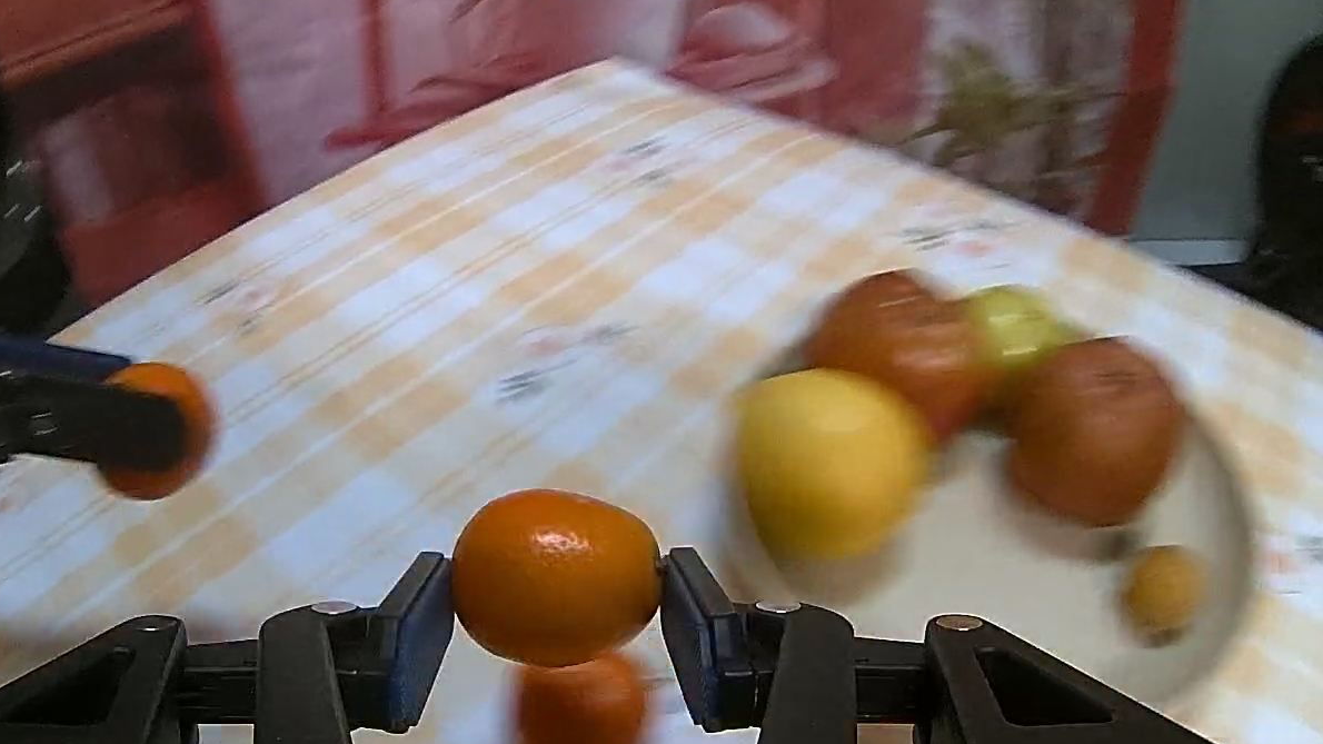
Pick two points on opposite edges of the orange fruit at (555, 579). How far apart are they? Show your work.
Physical span ≈ 3.0 cm
Endpoints: (555, 490), (555, 666)
Span in the image = 666 - 490 = 176 px
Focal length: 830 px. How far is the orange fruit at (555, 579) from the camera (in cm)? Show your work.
Depth = focal length · physical span / span in the image = 830 · 3.0 / 176 = 14.1 cm
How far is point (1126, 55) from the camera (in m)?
0.733
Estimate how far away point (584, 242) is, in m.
0.427
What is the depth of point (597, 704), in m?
0.197
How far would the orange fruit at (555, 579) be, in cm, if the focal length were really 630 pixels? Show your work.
Depth = focal length · physical span / span in the image = 630 · 3.0 / 176 = 10.7 cm
